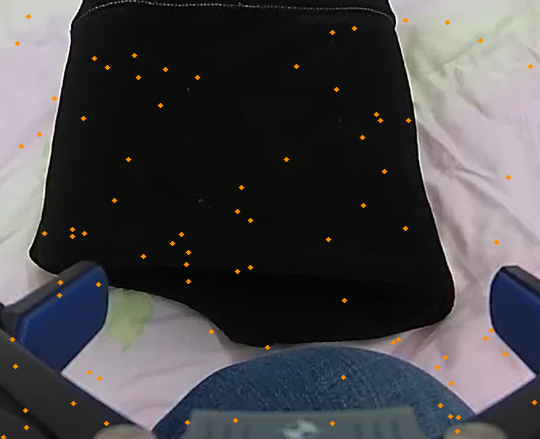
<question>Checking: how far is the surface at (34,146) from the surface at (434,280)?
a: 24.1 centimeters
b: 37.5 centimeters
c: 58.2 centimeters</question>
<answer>b: 37.5 centimeters</answer>
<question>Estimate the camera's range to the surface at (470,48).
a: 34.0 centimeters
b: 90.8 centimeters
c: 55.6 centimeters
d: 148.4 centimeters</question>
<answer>c: 55.6 centimeters</answer>
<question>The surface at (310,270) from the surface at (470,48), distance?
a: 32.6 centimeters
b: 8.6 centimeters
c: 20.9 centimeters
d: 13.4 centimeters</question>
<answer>a: 32.6 centimeters</answer>
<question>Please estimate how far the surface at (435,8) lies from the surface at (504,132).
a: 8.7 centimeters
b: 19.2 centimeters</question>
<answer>b: 19.2 centimeters</answer>
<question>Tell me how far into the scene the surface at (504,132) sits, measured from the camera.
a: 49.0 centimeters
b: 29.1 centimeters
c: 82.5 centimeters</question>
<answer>a: 49.0 centimeters</answer>
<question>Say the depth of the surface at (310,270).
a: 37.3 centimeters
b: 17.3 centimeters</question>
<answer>a: 37.3 centimeters</answer>
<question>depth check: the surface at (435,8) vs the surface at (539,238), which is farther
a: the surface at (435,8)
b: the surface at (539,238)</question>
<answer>a: the surface at (435,8)</answer>
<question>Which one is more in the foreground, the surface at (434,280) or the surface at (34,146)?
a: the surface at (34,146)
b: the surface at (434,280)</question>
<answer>b: the surface at (434,280)</answer>
